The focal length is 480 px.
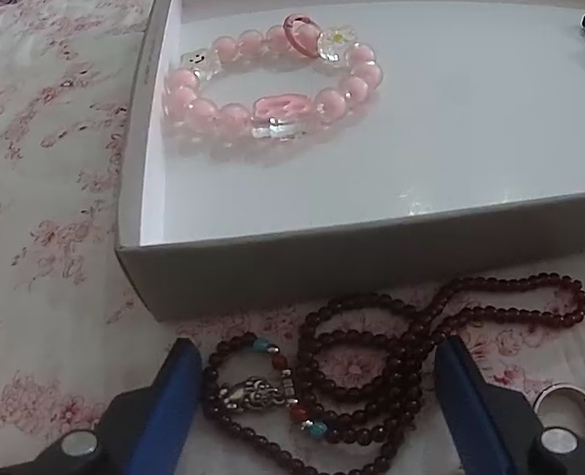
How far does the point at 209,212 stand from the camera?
0.516 feet

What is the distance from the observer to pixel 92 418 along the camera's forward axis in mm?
117

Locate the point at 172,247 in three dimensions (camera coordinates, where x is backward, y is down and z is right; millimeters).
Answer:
(-106, 2, -27)

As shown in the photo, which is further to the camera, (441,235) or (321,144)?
(321,144)

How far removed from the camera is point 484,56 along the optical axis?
210 millimetres

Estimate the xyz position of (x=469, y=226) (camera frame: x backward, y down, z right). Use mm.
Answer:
(-113, -3, 44)

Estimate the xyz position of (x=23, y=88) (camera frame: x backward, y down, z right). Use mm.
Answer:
(-220, -79, -144)

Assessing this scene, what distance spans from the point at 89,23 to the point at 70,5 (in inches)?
1.91

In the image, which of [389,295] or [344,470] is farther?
[389,295]

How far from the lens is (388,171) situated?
0.17m

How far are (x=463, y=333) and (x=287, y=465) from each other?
0.198 ft

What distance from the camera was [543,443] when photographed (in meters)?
0.07

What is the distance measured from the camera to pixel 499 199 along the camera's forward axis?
156 mm

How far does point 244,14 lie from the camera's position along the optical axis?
24.1 cm

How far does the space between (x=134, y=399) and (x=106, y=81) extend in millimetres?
175

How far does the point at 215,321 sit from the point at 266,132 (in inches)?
2.88

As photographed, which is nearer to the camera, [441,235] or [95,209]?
[441,235]

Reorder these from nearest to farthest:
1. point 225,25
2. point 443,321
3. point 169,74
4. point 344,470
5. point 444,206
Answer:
point 344,470, point 443,321, point 444,206, point 169,74, point 225,25

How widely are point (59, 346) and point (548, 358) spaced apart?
14.3cm

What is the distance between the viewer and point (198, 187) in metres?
0.16

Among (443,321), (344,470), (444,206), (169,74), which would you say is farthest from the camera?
(169,74)

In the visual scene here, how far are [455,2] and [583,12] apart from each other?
0.10m

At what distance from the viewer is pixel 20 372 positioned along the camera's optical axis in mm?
125
